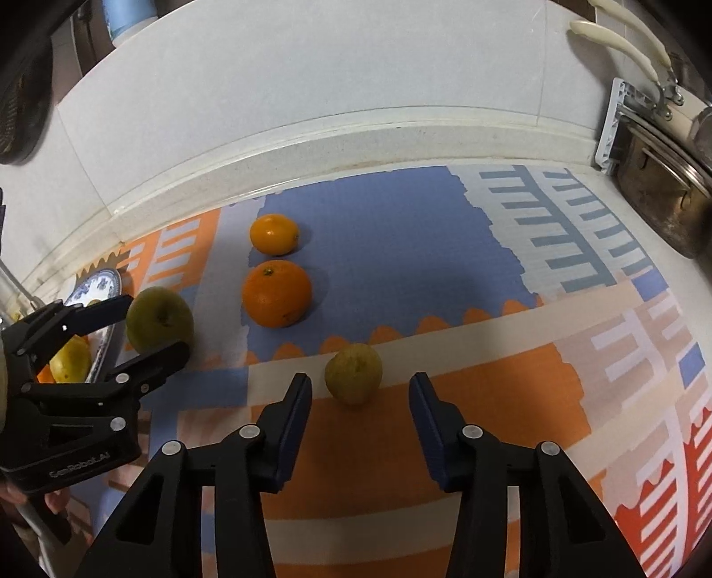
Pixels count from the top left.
Which sits further from the lens, the yellow-green fruit near column 354, row 372 or the small fruit near column 278, row 287?
the small fruit
will need to grip the yellow-green fruit near column 354, row 372, how wide is it
Use cm.
approximately 2.8 centimetres
what is distance between the small fruit near column 278, row 287 and the yellow-green fruit near column 354, row 372
Use cm.
approximately 6.2 centimetres
